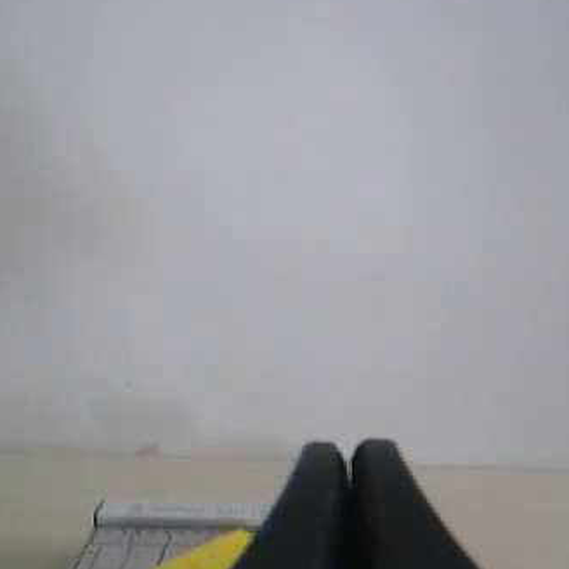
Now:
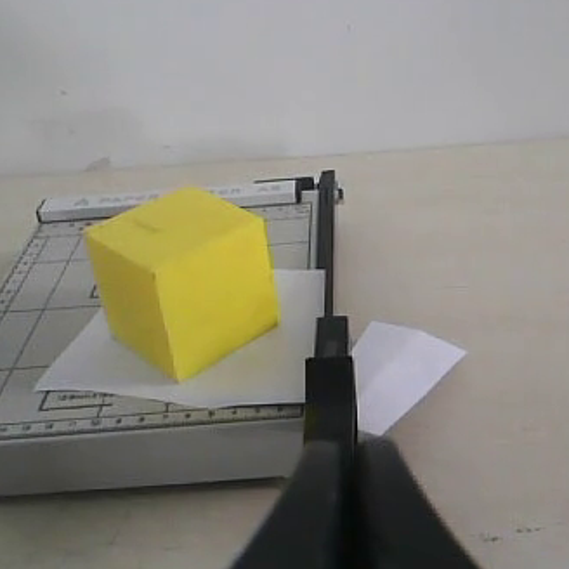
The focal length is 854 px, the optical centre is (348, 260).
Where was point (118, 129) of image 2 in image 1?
[172, 421]
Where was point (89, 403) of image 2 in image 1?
out of view
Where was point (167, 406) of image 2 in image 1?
out of view
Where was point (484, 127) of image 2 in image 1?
[504, 455]
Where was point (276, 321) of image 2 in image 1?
out of view
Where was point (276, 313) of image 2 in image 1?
out of view
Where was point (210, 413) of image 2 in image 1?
out of view
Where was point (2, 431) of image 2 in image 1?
out of view
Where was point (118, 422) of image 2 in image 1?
out of view
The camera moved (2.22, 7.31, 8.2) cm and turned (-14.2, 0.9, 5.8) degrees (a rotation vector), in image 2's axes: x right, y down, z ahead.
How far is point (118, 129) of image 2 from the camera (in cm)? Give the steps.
Same point in image 1: (172, 421)
Lens distortion: small
With the camera's turn undone = (172, 421) rotated by (14.2, -0.9, -5.8) degrees = (168, 225)
Disparity in y = 225 - 129 = 96 px
Pixels from centre = 225 - 260 = -35 px
Depth = (focal length · move down - pixels from centre · move ahead) / disparity = (854 · 7.31 - (-35) · 8.2) / 96 = (6242.74 - (-287)) / 96 = 6529.74 / 96 = 68.0 cm
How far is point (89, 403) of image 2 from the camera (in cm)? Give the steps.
Same point in image 1: out of view, so can't triangulate
Depth ≈ 39.1 cm
